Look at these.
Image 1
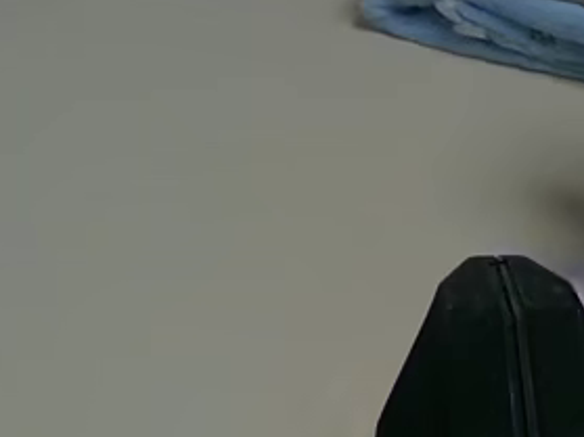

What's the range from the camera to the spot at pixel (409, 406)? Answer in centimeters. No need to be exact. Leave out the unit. 9
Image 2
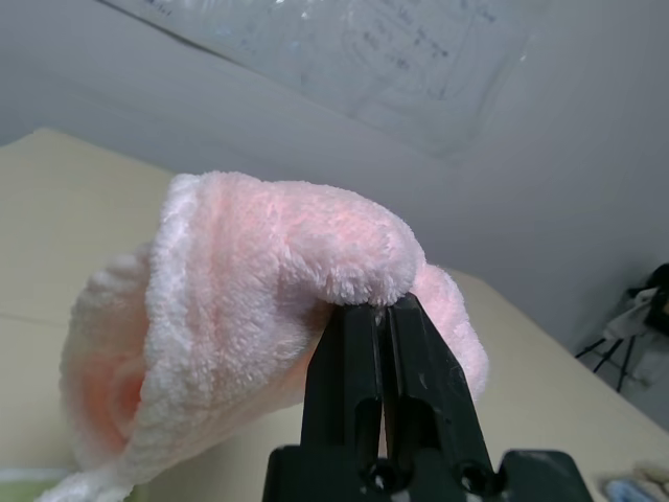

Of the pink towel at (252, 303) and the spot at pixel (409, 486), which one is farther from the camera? pink towel at (252, 303)
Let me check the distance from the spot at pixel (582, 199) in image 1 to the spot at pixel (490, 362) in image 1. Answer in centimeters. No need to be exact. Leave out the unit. 26
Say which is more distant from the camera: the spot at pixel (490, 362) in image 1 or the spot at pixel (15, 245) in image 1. spot at pixel (15, 245) in image 1
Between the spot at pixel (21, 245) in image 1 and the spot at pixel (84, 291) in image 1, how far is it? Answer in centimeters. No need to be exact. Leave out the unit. 4
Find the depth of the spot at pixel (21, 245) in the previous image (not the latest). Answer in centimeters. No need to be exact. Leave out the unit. 31
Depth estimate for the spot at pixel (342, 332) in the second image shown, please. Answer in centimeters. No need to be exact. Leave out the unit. 10
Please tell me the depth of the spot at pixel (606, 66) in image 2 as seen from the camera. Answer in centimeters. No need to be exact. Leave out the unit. 143
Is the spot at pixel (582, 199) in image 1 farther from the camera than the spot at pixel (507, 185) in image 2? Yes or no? No
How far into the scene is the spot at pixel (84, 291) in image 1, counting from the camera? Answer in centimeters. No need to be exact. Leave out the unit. 29
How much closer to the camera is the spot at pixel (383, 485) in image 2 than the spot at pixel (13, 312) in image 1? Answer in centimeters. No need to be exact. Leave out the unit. 22
